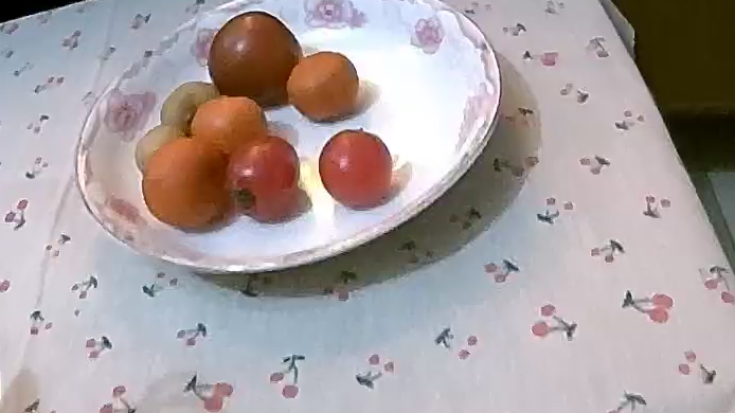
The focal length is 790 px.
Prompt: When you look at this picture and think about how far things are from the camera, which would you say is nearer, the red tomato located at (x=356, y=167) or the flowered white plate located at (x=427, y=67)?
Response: the red tomato

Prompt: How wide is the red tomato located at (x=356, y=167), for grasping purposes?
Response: roughly 0.028 m

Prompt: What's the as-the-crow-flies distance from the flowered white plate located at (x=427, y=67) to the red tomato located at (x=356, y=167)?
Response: roughly 0.078 m

